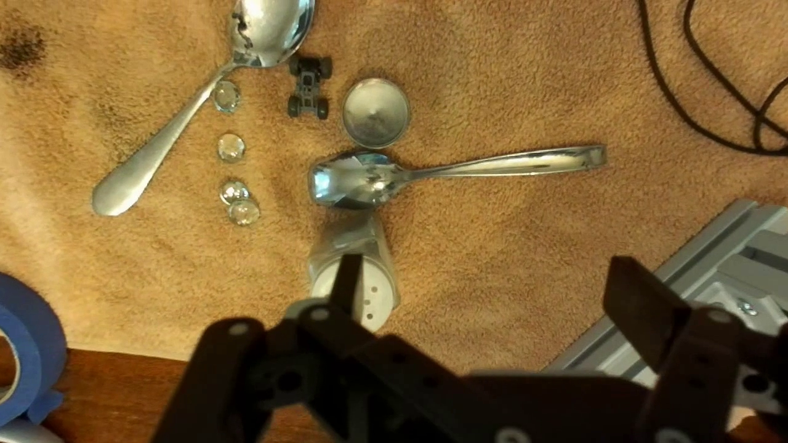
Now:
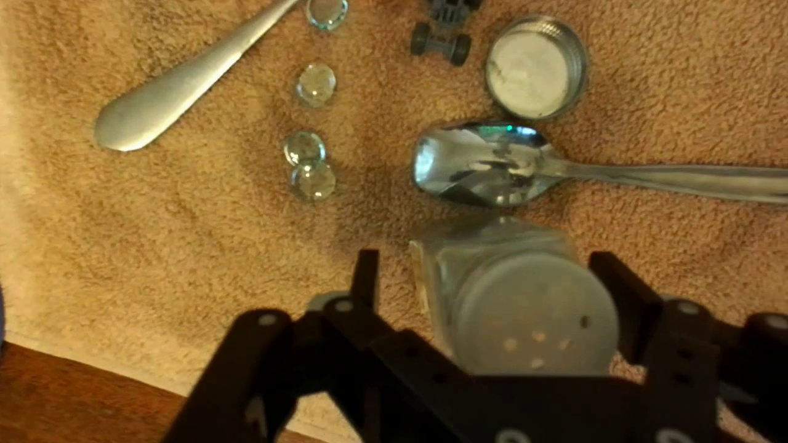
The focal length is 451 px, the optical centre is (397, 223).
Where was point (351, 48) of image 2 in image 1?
[249, 122]
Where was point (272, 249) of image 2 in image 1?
[227, 260]
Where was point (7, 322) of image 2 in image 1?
[66, 336]
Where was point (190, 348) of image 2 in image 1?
[189, 332]
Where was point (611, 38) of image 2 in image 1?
[426, 80]
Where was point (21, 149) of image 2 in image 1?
[47, 225]
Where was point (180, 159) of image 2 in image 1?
[153, 213]
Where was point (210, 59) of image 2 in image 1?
[157, 143]
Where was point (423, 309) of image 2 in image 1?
hidden
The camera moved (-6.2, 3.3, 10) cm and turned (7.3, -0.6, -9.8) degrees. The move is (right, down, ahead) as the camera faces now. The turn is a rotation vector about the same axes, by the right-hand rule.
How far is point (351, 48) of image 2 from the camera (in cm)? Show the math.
In image 1: (249, 122)
Lens distortion: small
Without the rotation = (249, 122) rotated by (-7.3, 0.6, 9.8) degrees = (272, 158)
Disparity in y = 158 - 48 = 110 px
Pixels from centre = 158 - 223 = -65 px
Depth = (focal length * move down - pixels from centre * move ahead) / disparity = (451 * 3.3 - (-65) * 10) / 110 = (1488.3 - (-650)) / 110 = 2138.3 / 110 = 19.4 cm
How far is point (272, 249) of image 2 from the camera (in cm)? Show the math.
In image 1: (227, 260)
Lens distortion: small
Without the rotation = (227, 260) rotated by (-7.3, 0.6, 9.8) degrees = (221, 289)
Disparity in x = 221 - 272 = -51 px
Pixels from centre = 221 - 397 = -176 px
Depth = (focal length * move right - pixels from centre * move ahead) / disparity = (451 * (-6.2) - (-176) * 10) / (-51) = (-2796.2 - (-1760)) / (-51) = -1036.2 / (-51) = 20.3 cm
